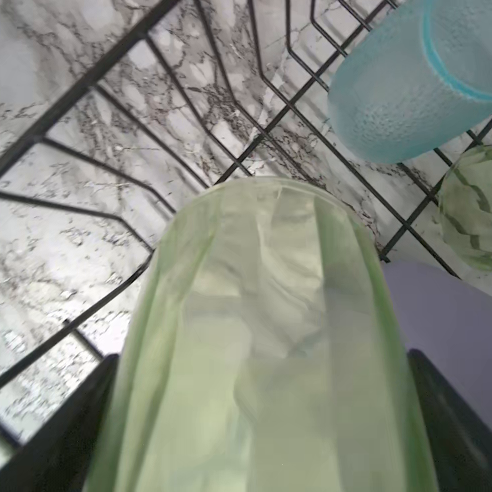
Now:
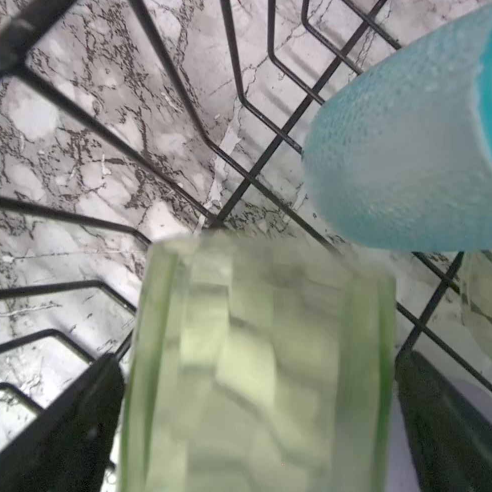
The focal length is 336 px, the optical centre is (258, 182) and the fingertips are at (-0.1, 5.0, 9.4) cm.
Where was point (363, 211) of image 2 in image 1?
[363, 116]
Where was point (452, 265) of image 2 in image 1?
[435, 186]
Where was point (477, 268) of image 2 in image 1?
[449, 182]
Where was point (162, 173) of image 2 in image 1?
[226, 101]
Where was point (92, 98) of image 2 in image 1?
[182, 44]
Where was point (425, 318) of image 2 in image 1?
[411, 220]
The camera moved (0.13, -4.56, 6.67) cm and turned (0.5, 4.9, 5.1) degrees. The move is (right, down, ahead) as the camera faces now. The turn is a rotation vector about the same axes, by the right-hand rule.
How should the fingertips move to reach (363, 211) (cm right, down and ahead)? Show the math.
Match in image 1: (363, 116)
Lens distortion: small, but non-square pixels can throw off triangulation
Depth ~ 12.2 cm
Right of the camera = (x - centre x) * depth / focal length = (363 - 258) * 12.2 / 336 = 3.8 cm
Down from the camera = (y - centre y) * depth / focal length = (211 - 182) * 12.2 / 336 = 1.1 cm
From the fingertips = (right, down, depth) - fingertips = (3.8, 1.1, 12.2) - (-0.1, 5.0, 9.4) = (3.9, -3.9, 2.8) cm
Between the fingers? no
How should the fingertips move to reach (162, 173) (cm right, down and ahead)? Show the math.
Match in image 1: (226, 101)
Lens distortion: small, but non-square pixels can throw off triangulation
Depth ~ 17.3 cm
Right of the camera = (x - centre x) * depth / focal length = (162 - 258) * 17.3 / 336 = -4.9 cm
Down from the camera = (y - centre y) * depth / focal length = (173 - 182) * 17.3 / 336 = -0.5 cm
From the fingertips = (right, down, depth) - fingertips = (-4.9, -0.5, 17.3) - (-0.1, 5.0, 9.4) = (-4.8, -5.5, 7.9) cm
Between the fingers? no
